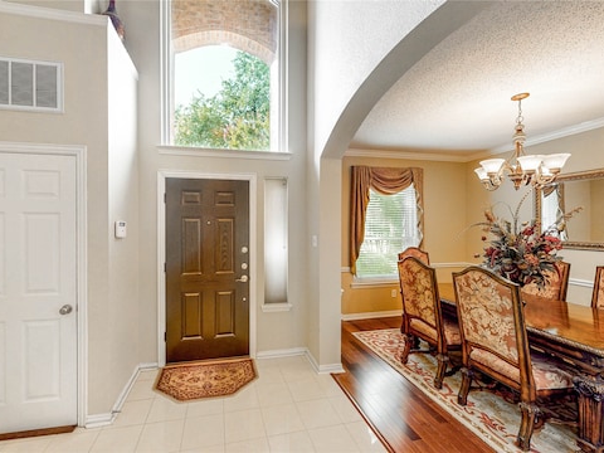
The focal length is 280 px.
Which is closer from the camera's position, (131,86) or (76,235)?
(76,235)

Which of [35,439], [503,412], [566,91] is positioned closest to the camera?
[35,439]

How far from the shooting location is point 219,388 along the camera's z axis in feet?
8.10

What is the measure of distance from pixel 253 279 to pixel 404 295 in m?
1.67

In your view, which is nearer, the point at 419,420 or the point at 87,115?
the point at 87,115

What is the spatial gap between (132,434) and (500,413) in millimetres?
2768

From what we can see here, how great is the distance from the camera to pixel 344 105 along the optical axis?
2314 millimetres

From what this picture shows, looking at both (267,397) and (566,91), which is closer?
(267,397)

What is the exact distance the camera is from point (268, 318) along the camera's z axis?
3.13 metres

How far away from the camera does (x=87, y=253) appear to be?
188 cm

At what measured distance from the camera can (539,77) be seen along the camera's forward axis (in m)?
2.60

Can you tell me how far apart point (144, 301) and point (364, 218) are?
3264 millimetres

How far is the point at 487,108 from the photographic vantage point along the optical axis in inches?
128

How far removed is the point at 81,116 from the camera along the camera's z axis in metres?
1.86

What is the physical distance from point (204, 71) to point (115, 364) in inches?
123

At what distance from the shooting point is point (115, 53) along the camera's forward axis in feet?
6.72

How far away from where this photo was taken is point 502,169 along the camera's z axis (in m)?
3.20

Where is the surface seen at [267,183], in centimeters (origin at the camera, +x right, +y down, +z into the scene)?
(-43, -50, 321)

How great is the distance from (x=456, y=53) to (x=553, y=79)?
1073 millimetres

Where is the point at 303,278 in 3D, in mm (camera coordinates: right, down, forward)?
(-11, 599, 3242)

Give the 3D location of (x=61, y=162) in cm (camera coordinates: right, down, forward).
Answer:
(-175, -46, 182)

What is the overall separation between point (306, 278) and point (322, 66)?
2.24 meters

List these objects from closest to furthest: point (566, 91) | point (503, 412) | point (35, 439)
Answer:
point (35, 439) → point (503, 412) → point (566, 91)
